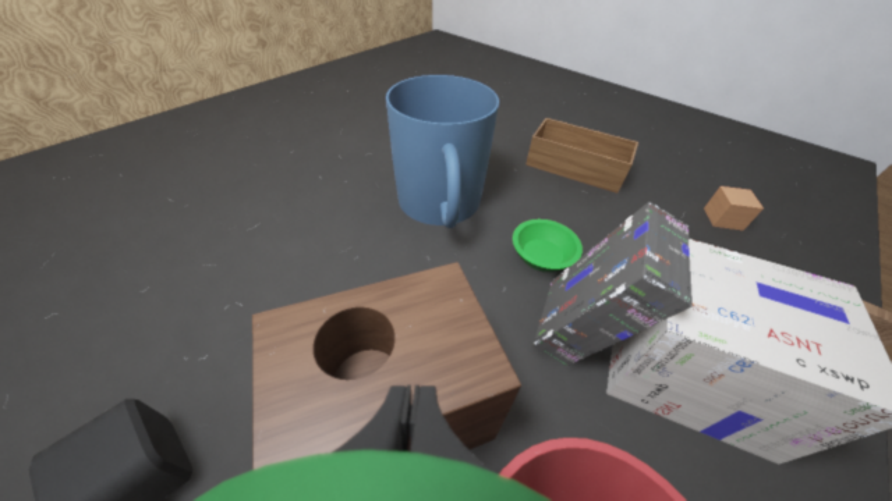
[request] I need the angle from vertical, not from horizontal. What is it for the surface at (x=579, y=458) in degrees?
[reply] 8°
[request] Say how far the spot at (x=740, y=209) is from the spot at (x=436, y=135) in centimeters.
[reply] 29cm
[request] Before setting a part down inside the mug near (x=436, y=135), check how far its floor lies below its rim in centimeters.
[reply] 10cm
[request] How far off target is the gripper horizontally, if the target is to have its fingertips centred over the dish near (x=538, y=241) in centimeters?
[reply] 20cm
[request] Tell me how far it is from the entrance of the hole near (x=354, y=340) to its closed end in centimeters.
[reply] 4cm
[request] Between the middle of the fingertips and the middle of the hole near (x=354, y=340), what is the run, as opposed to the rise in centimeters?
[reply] 5cm
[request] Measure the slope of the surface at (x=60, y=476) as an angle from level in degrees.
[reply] 0°
